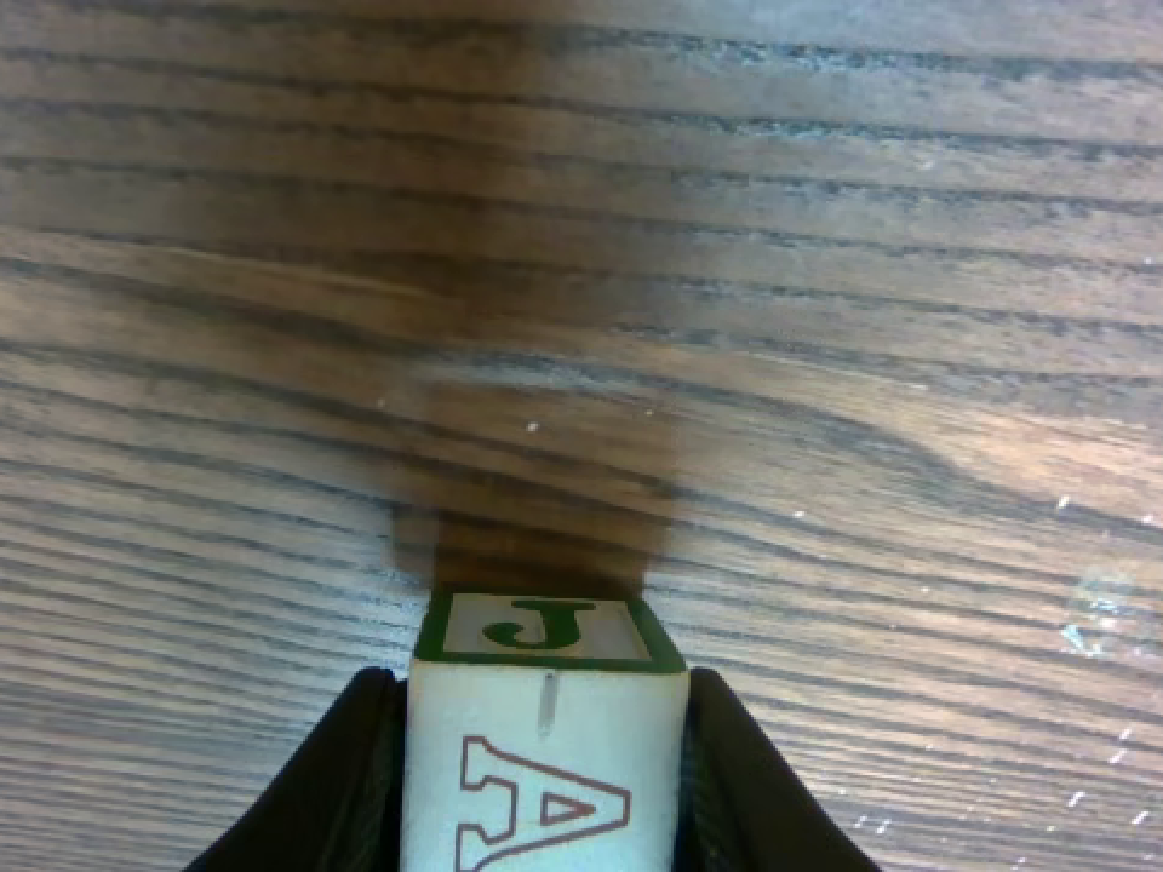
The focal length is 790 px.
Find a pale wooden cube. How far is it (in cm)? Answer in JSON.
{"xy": [546, 677], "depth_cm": 8.3}
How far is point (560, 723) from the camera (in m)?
0.083
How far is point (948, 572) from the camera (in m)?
0.109
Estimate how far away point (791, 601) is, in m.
0.111
